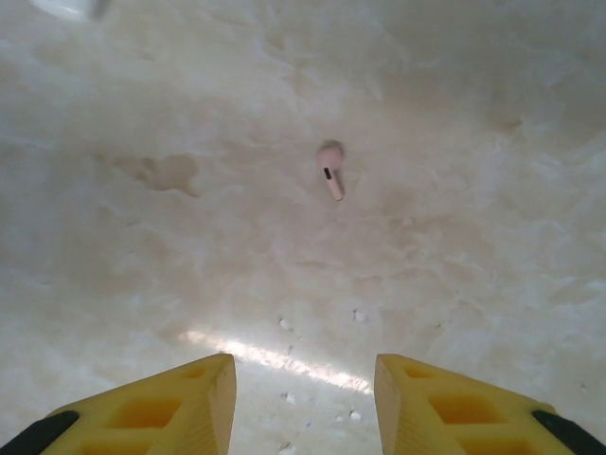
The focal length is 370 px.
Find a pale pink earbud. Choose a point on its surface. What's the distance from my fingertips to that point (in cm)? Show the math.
Where the fingertips would meet: pixel (305, 372), depth ~ 9.3 cm
Pale pink earbud: pixel (331, 151), depth ~ 23.3 cm
Forward = object depth - fingertip depth = 23.3 - 9.3 = 14.0 cm
Right of the fingertips ~ 1.7 cm
Down from the fingertips ~ -8.6 cm
Distance = sqrt(forward**2 + right**2 + down**2) = sqrt(14.0**2 + 1.7**2 + (-8.6)**2) = 16.5 cm
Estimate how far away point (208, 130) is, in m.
0.245
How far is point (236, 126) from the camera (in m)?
0.243
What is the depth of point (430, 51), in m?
0.226
